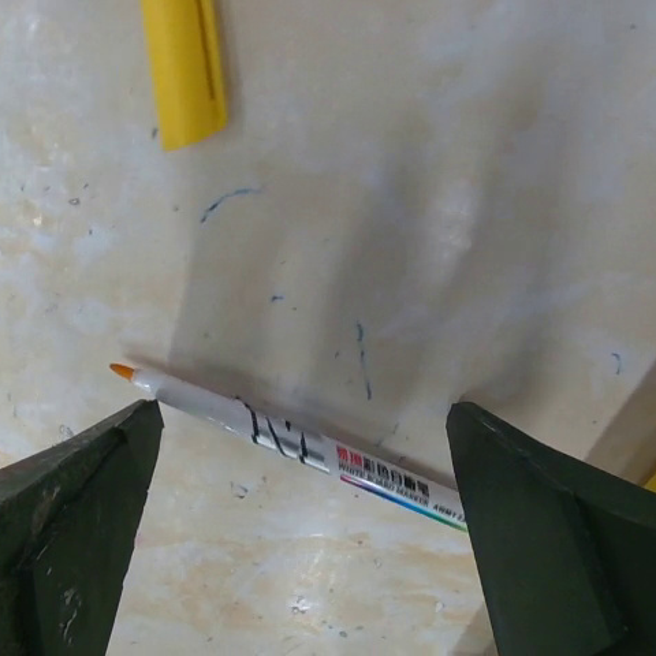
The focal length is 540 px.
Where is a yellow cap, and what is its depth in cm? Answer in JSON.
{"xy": [185, 69], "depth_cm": 11.0}
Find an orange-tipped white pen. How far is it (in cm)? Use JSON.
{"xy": [291, 444], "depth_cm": 15.6}
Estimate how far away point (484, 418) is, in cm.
12.4
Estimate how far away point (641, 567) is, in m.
0.062
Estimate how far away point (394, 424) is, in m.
0.155
